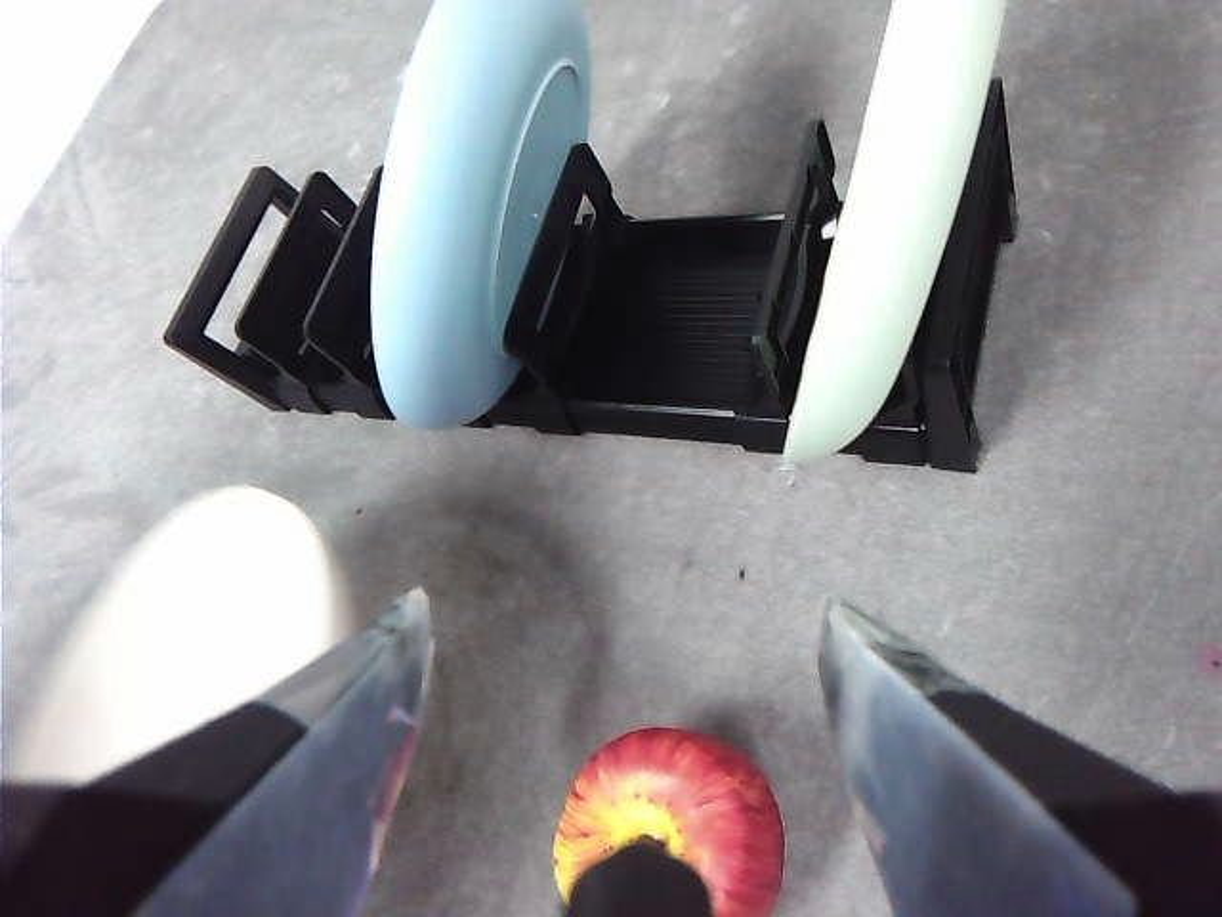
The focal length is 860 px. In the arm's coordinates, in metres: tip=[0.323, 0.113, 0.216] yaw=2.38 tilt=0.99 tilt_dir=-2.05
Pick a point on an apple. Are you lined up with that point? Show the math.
Apple: pixel (669, 820)
Spot straight below the gripper: (852, 832)
Error right in the image ~ -0.045 m
Error up in the image ~ -0.003 m
Image right, in the arm's axes = (cos(yaw), sin(yaw)) = (cos(2.38), sin(2.38)) = (-0.724, 0.690)
Image up, in the arm's axes = (-sin(yaw), cos(yaw)) = (-0.690, -0.724)
Move = error right * image right + error up * image up = -0.045 * (-0.724, 0.690) + (-0.003) * (-0.690, -0.724) = (0.035, -0.029) m
Target = tip + move = (0.323, 0.113) + (0.035, -0.029) = (0.358, 0.084) m
Length of the move = sqrt(0.035**2 + (-0.029)**2) = 0.045 m
Lined up (within 0.02 m)? 0.045 >= 0.02, so no
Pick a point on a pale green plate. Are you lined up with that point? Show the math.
Pale green plate: pixel (898, 209)
Spot straight below the gripper: (852, 832)
Error right in the image ~ 0.052 m
Error up in the image ~ 0.108 m
Image right, in the arm's axes = (cos(yaw), sin(yaw)) = (cos(2.38), sin(2.38)) = (-0.724, 0.690)
Image up, in the arm's axes = (-sin(yaw), cos(yaw)) = (-0.690, -0.724)
Move = error right * image right + error up * image up = 0.052 * (-0.724, 0.690) + 0.108 * (-0.690, -0.724) = (-0.112, -0.042) m
Target = tip + move = (0.323, 0.113) + (-0.112, -0.042) = (0.211, 0.071) m
Length of the move = sqrt((-0.112)**2 + (-0.042)**2) = 0.120 m
Lined up (within 0.02 m)? 0.120 >= 0.02, so no
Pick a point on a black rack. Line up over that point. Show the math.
Black rack: pixel (631, 327)
Spot straight below the gripper: (852, 832)
Error right in the image ~ -0.074 m
Error up in the image ~ 0.230 m
Image right, in the arm's axes = (cos(yaw), sin(yaw)) = (cos(2.38), sin(2.38)) = (-0.724, 0.690)
Image up, in the arm's axes = (-sin(yaw), cos(yaw)) = (-0.690, -0.724)
Move = error right * image right + error up * image up = -0.074 * (-0.724, 0.690) + 0.230 * (-0.690, -0.724) = (-0.105, -0.218) m
Target = tip + move = (0.323, 0.113) + (-0.105, -0.218) = (0.218, -0.105) m
Length of the move = sqrt((-0.105)**2 + (-0.218)**2) = 0.242 m
Lined up already (within 0.02 m)? 0.242 >= 0.02, so no
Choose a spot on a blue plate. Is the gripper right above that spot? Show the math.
Blue plate: pixel (478, 209)
Spot straight below the gripper: (852, 832)
Error right in the image ~ -0.073 m
Error up in the image ~ 0.171 m
Image right, in the arm's axes = (cos(yaw), sin(yaw)) = (cos(2.38), sin(2.38)) = (-0.724, 0.690)
Image up, in the arm's axes = (-sin(yaw), cos(yaw)) = (-0.690, -0.724)
Move = error right * image right + error up * image up = -0.073 * (-0.724, 0.690) + 0.171 * (-0.690, -0.724) = (-0.065, -0.174) m
Target = tip + move = (0.323, 0.113) + (-0.065, -0.174) = (0.258, -0.061) m
Length of the move = sqrt((-0.065)**2 + (-0.174)**2) = 0.186 m
Lined up (within 0.02 m)? 0.186 >= 0.02, so no
